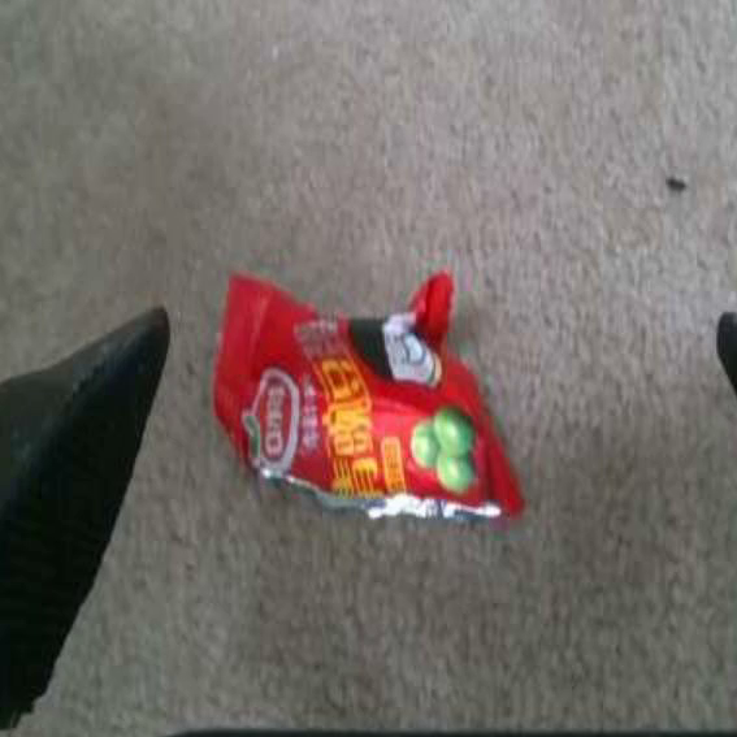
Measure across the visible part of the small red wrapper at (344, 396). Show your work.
Physical span: about 6.8 cm
Opposite edges: (213, 398), (482, 395)
Span in pixels = sqrt((482 - 213)^2 + (398 - 395)^2) = 269 px
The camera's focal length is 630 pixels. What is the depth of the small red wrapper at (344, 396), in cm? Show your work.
Depth = focal length * physical span / span in pixels = 630 * 6.8 / 269 = 15.9 cm
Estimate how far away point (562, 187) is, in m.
0.185
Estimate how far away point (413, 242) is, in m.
0.181
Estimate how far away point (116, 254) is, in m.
0.184
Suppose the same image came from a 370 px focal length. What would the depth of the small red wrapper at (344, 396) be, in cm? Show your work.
Depth = focal length * physical span / span in pixels = 370 * 6.8 / 269 = 9.4 cm
